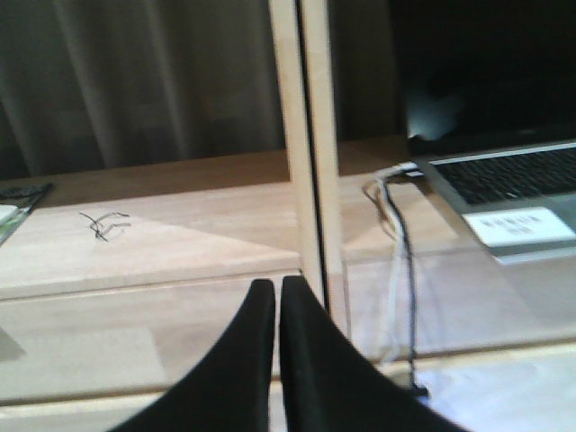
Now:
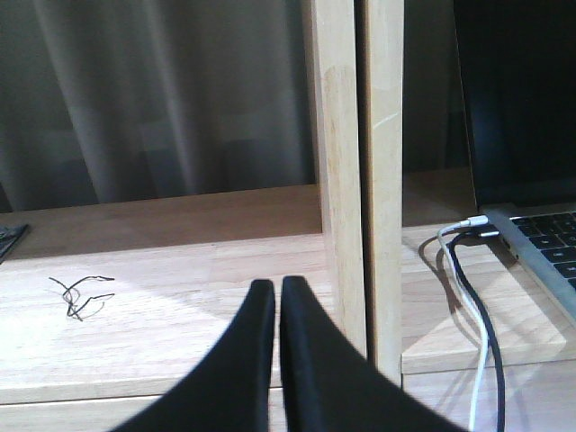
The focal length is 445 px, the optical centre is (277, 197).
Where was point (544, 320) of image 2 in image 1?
[445, 225]
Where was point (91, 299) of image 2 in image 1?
[112, 227]
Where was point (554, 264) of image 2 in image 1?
[457, 189]
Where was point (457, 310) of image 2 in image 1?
[384, 221]
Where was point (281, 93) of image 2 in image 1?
[259, 75]
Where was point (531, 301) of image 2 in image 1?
[439, 214]
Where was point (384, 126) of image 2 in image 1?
[319, 77]
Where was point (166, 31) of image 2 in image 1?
[162, 24]
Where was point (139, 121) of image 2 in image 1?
[140, 100]
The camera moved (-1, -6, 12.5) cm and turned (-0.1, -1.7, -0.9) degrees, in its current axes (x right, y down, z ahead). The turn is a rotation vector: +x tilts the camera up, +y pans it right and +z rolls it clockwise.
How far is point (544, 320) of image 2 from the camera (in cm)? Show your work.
Same point in image 1: (445, 225)
Lens distortion: small
Corrected for the turn = (445, 225) rotated by (0.1, 1.7, 0.9) degrees = (460, 227)
Shift in y = 227 − 320 = -93 px
Pixels from centre = 227 − 197 = 30 px
Depth = (focal length × move down − pixels from centre × move ahead) ÷ shift = (445 × (-6) − 30 × 12.5) ÷ (-93) = (-2670 − 375) ÷ (-93) = -3045 ÷ (-93) = 32.7 cm
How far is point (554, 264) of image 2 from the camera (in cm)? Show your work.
Same point in image 1: (457, 189)
Lens distortion: small
Corrected for the turn = (457, 189) rotated by (0.1, 1.7, 0.9) degrees = (473, 191)
Shift in x = 473 − 554 = -81 px
Pixels from centre = 473 − 277 = 196 px
Depth = (focal length × move right − pixels from centre × move ahead) ÷ shift = (445 × (-1) − 196 × 12.5) ÷ (-81) = (-445 − 2450) ÷ (-81) = -2895 ÷ (-81) = 35.7 cm
